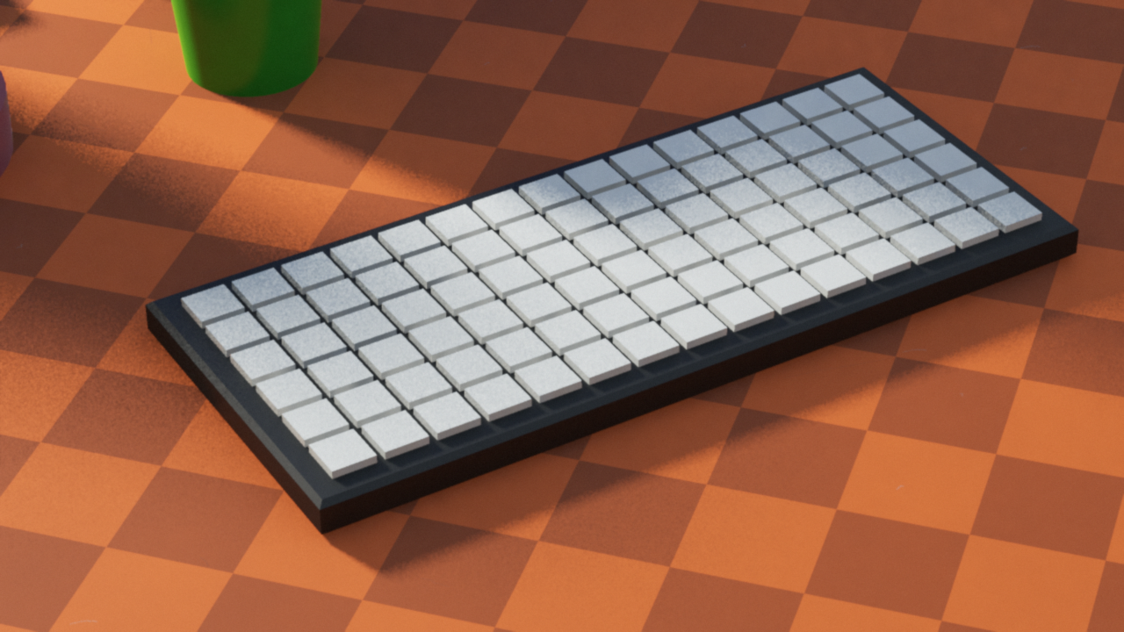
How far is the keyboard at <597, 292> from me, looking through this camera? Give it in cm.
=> 105.8 cm.
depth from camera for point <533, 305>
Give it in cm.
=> 105.2 cm.
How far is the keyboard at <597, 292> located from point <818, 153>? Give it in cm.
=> 12.2 cm.
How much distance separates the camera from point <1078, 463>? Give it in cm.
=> 100.7 cm.
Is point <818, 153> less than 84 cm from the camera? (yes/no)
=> No.
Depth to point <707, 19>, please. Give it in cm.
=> 124.1 cm.
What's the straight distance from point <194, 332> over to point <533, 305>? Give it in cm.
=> 11.5 cm.
